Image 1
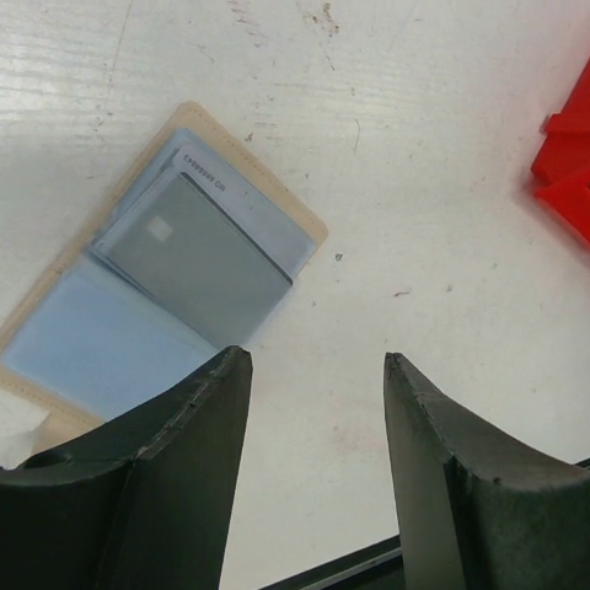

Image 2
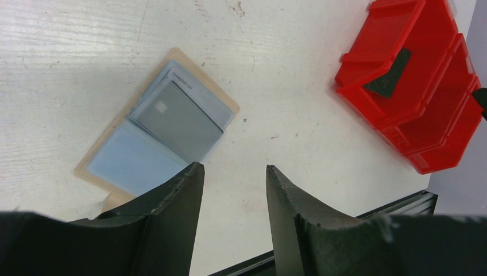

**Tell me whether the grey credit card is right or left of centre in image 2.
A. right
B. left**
B

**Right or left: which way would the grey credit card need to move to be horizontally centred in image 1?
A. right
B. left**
A

